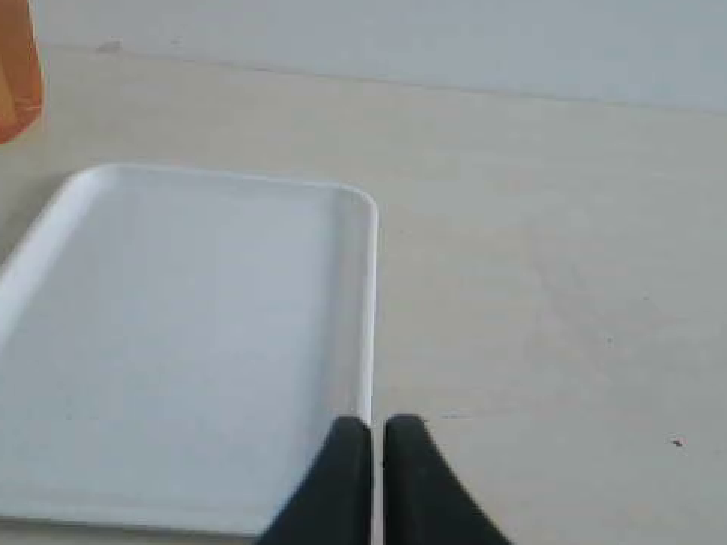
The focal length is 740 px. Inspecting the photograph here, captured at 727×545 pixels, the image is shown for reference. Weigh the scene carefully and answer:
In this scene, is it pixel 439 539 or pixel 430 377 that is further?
pixel 430 377

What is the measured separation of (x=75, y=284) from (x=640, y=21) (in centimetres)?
49.2

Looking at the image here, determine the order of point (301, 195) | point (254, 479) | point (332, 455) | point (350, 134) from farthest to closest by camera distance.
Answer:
point (350, 134) > point (301, 195) > point (254, 479) > point (332, 455)

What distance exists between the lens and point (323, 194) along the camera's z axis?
0.493 m

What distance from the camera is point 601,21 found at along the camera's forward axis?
2.032 ft

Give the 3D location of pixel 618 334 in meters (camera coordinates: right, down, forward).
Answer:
(0.141, 0.034, 0.406)

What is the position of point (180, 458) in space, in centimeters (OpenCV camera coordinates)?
(-7.7, 7.9, 31.7)

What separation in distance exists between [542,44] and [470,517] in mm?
608

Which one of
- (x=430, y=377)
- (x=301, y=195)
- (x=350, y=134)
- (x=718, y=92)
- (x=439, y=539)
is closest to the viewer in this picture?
(x=439, y=539)

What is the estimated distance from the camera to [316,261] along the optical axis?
43.7cm

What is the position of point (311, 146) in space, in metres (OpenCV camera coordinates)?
(-0.039, -0.094, 0.552)

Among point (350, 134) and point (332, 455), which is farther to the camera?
point (350, 134)

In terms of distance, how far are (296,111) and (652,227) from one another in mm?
286

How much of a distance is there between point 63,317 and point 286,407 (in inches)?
4.96

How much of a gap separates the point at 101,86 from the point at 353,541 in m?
0.588

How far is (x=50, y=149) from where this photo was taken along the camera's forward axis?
51.4 cm

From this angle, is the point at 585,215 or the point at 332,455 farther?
the point at 585,215

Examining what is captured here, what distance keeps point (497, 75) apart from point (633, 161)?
14.8cm

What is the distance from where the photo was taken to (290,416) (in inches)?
13.44

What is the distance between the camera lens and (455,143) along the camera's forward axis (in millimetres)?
578

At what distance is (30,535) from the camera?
0.284 meters

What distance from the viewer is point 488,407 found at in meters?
0.355

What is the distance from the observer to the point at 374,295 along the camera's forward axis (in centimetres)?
41.5
